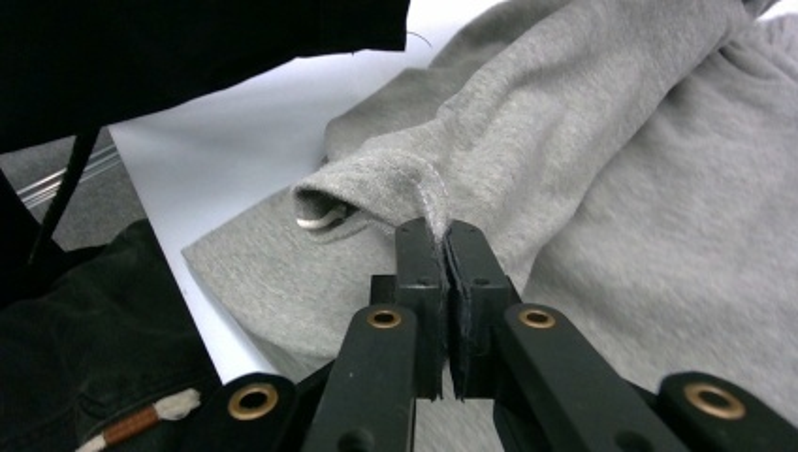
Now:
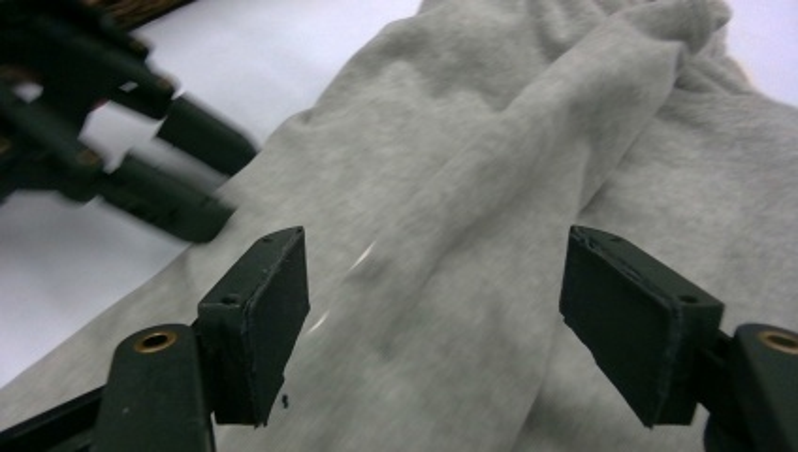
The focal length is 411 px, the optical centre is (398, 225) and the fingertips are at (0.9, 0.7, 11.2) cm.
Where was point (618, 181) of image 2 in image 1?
[678, 145]
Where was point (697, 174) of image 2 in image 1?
[751, 145]
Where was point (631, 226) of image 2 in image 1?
[684, 180]
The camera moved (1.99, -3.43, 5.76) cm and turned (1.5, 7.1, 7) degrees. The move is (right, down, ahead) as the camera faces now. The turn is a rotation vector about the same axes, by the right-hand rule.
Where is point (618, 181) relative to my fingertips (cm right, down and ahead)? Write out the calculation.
In image 1: (678, 145)
Lens distortion: small
Corrected for the turn = (678, 145) rotated by (-1.5, -7.1, -7) degrees = (598, 133)
Shift in y = 133 - 181 = -48 px
Pixels from centre = 133 - 225 = -92 px
Depth = (focal length * move down - pixels from centre * move ahead) / shift = (411 * (-3.43) - (-92) * 5.76) / (-48) = (-1409.73 - (-529.92)) / (-48) = -879.81 / (-48) = 18.3 cm
Right of the camera = (x - centre x) * depth / focal length = (618 - 398) * 18.3 / 411 = 9.8 cm
Down from the camera = (y - centre y) * depth / focal length = (181 - 225) * 18.3 / 411 = -2.0 cm
From the fingertips = (right, down, depth) - fingertips = (9.8, -2.0, 18.3) - (0.9, 0.7, 11.2) = (8.9, -2.7, 7.1) cm
Between the fingers? no
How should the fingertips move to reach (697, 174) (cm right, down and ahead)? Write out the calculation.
In image 1: (751, 145)
Lens distortion: small
Corrected for the turn = (751, 145) rotated by (-1.5, -7.1, -7) degrees = (659, 127)
Shift in y = 127 - 174 = -47 px
Pixels from centre = 127 - 225 = -98 px
Depth = (focal length * move down - pixels from centre * move ahead) / shift = (411 * (-3.43) - (-98) * 5.76) / (-47) = (-1409.73 - (-564.48)) / (-47) = -845.25 / (-47) = 18.0 cm
Right of the camera ~ 13.3 cm
Down from the camera ~ -2.3 cm
From the fingertips = (right, down, depth) - fingertips = (13.3, -2.3, 18.0) - (0.9, 0.7, 11.2) = (12.4, -3.0, 6.8) cm
Between the fingers? no
